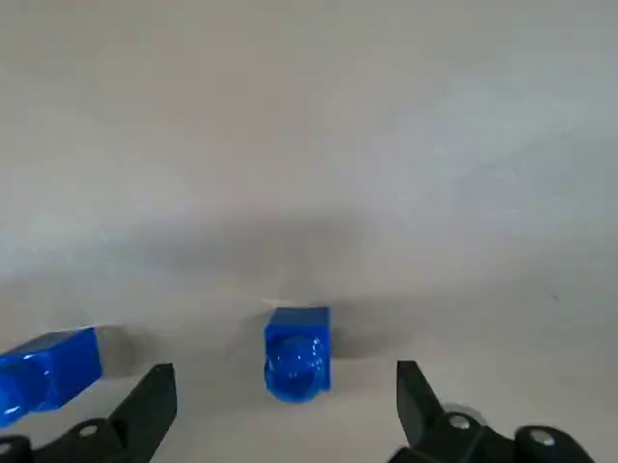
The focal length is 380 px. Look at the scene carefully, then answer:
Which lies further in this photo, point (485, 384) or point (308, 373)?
point (485, 384)

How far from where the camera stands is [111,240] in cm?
22.5

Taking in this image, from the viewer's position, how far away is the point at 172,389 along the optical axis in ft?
0.447

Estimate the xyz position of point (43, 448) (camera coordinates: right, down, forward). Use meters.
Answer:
(-0.070, 0.058, 0.099)

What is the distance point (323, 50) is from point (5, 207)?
0.697 feet

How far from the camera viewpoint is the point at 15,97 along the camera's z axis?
224 millimetres

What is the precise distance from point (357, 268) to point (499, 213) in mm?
86

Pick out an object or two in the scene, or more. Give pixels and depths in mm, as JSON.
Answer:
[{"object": "end blue block", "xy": [297, 350], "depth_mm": 177}]

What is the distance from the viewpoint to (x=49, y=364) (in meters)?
0.191

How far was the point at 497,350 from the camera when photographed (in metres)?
0.215

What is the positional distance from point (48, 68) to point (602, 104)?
0.317 m

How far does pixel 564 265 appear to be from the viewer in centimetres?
21.1

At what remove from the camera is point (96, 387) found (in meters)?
0.232

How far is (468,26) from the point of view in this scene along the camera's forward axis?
8.11 inches

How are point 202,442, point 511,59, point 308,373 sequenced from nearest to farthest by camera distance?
point 308,373 → point 511,59 → point 202,442

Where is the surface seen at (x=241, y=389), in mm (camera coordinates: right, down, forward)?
(-41, 96, 226)

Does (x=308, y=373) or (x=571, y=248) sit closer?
(x=308, y=373)
